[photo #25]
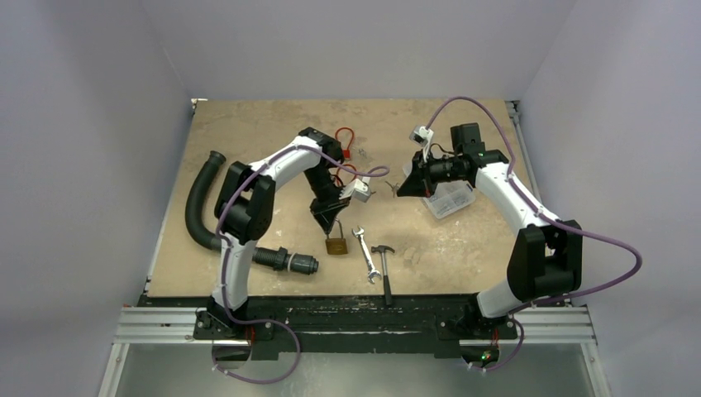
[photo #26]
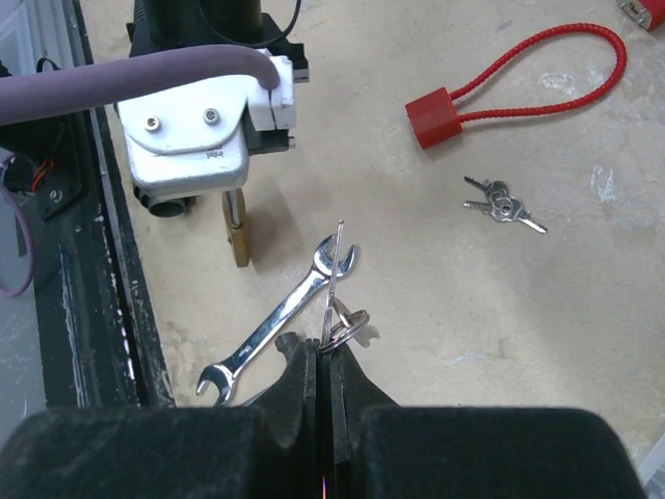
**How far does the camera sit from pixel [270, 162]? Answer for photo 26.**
39.1 centimeters.

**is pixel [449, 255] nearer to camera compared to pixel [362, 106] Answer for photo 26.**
Yes.

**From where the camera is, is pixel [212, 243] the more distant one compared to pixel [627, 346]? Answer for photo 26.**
Yes.

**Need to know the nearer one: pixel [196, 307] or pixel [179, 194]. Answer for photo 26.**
Pixel [179, 194].

